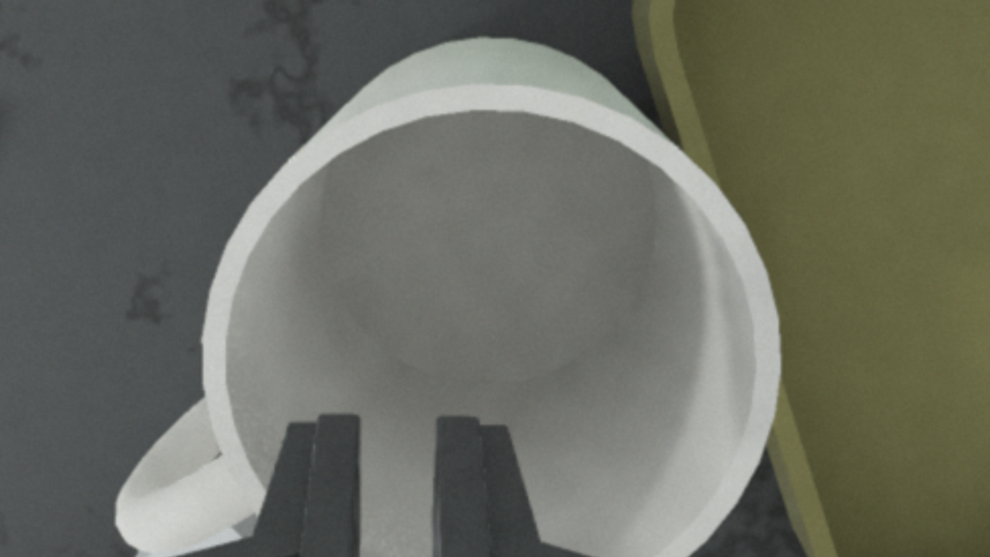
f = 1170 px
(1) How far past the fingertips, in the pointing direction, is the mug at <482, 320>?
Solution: Around 9.5 cm
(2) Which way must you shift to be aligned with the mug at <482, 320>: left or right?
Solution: Right
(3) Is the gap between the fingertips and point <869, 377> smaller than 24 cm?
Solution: Yep
